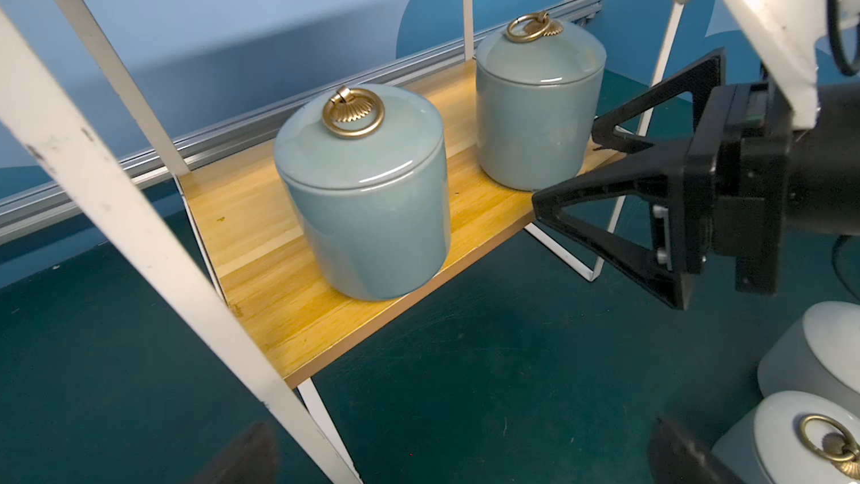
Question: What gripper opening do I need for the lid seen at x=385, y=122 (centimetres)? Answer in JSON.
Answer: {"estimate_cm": 4.1}

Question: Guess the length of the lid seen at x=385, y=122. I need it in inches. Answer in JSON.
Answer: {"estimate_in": 2.7}

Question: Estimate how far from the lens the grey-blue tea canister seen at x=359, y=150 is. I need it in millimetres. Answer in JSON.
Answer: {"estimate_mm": 147}

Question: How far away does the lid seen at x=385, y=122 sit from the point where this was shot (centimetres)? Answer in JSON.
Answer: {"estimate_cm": 15.4}

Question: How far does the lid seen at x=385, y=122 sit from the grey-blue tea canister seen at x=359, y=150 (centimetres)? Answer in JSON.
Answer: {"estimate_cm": 1.6}

